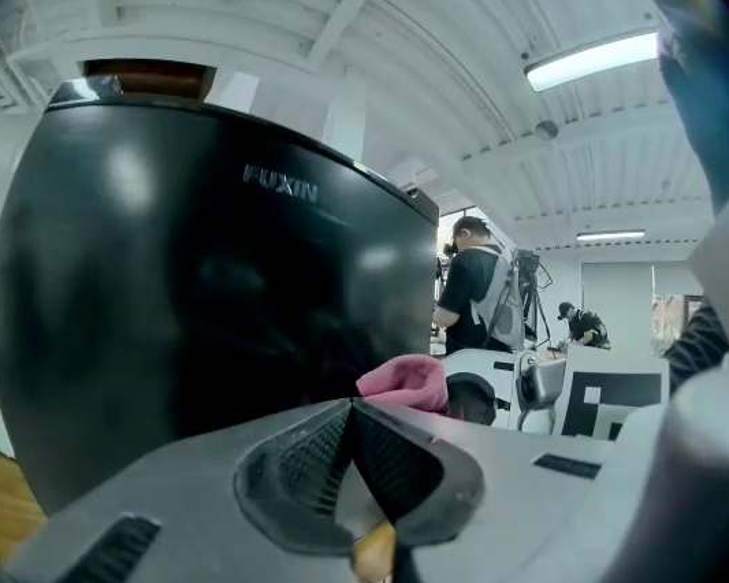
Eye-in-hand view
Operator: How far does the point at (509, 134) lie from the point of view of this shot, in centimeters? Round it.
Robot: 167
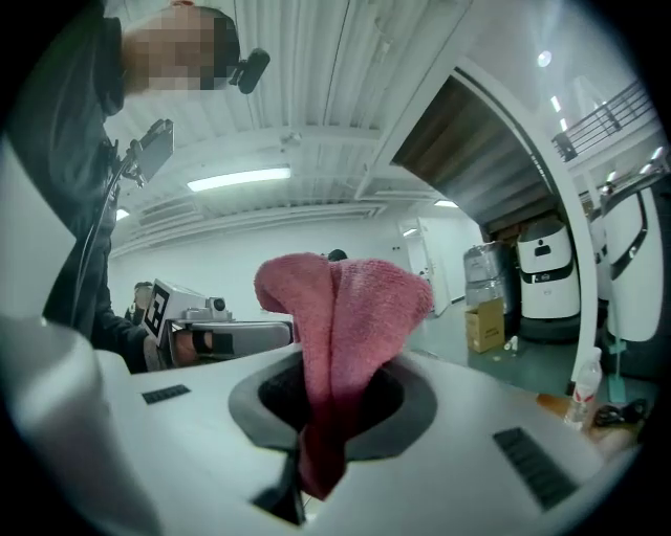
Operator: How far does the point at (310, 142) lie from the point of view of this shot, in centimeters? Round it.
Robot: 150
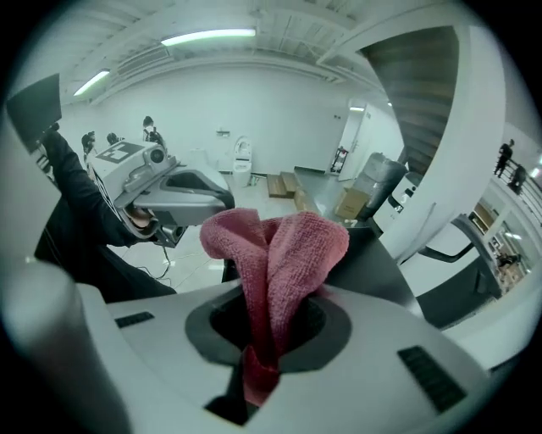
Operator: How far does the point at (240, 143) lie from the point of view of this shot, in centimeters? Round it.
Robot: 275
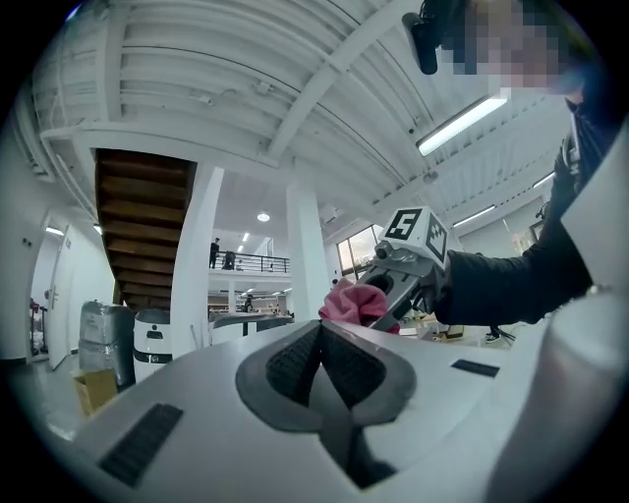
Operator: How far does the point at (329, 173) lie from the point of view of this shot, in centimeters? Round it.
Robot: 193
